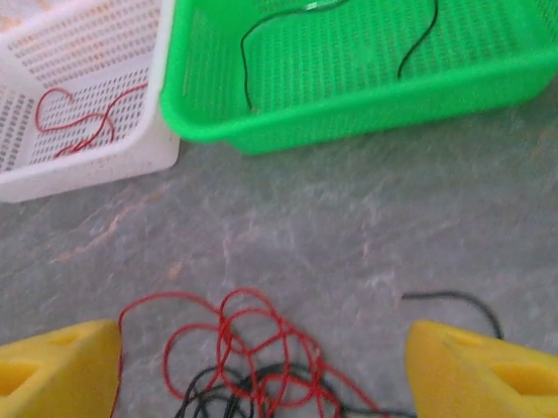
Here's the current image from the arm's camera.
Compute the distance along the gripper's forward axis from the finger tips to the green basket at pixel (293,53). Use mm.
421 mm
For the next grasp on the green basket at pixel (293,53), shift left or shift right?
right
